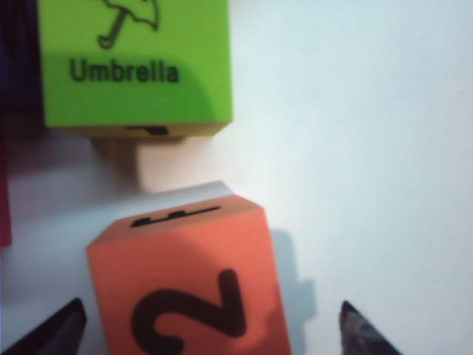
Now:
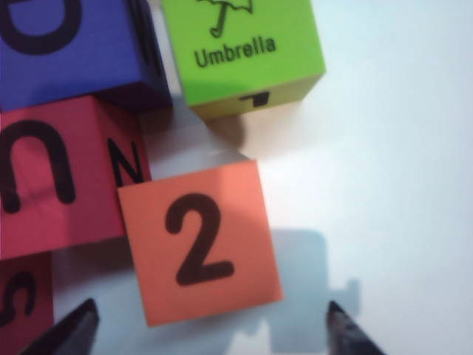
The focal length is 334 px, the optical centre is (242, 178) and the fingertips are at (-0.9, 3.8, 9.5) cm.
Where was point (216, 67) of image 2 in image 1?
[96, 85]
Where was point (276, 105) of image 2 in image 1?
[180, 136]
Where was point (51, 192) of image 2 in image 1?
out of view
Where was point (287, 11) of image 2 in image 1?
[199, 40]
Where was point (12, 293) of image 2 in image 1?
out of view
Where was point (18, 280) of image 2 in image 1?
out of view
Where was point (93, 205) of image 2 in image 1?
out of view
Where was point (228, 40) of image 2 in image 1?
[120, 55]
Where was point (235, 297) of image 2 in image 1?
out of view
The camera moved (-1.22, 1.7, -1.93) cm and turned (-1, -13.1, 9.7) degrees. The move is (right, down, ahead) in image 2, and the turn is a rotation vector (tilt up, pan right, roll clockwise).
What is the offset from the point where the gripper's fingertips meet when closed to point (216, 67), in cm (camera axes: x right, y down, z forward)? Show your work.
In image 1: (96, 85)
Lens distortion: small
Without the rotation = (96, 85) rotated by (1, 13.1, -9.7) degrees = (167, 104)
Disparity in x = 167 - 216 = -49 px
Pixels from centre = 167 - 242 = -75 px
Depth = (focal length * move right - pixels from centre * move ahead) / disparity = (334 * (-1.22) - (-75) * (-1.93)) / (-49) = (-407.48 - 144.75) / (-49) = -552.23 / (-49) = 11.3 cm
Right of the camera = (x - centre x) * depth / focal length = (216 - 242) * 11.3 / 334 = -0.9 cm
Down from the camera = (y - centre y) * depth / focal length = (67 - 178) * 11.3 / 334 = -3.8 cm
Offset = (right, down, depth) - fingertips = (-0.9, -3.8, 11.3) - (-0.9, 3.8, 9.5) = (0.0, -7.6, 1.8) cm
Would closing now pinch that exact spot? no
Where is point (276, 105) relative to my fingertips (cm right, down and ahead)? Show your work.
In image 1: (180, 136)
Lens distortion: small
Without the rotation = (180, 136) rotated by (1, 13.1, -9.7) degrees = (250, 135)
Disparity in y = 135 - 105 = 30 px
Pixels from centre = 135 - 178 = -43 px
Depth = (focal length * move down - pixels from centre * move ahead) / disparity = (334 * 1.7 - (-43) * (-1.93)) / 30 = (567.8 - 82.99) / 30 = 484.81 / 30 = 16.2 cm
Right of the camera = (x - centre x) * depth / focal length = (276 - 242) * 16.2 / 334 = 1.6 cm
Down from the camera = (y - centre y) * depth / focal length = (105 - 178) * 16.2 / 334 = -3.5 cm
Offset = (right, down, depth) - fingertips = (1.6, -3.5, 16.2) - (-0.9, 3.8, 9.5) = (2.5, -7.3, 6.7) cm
Would closing now pinch that exact spot? no
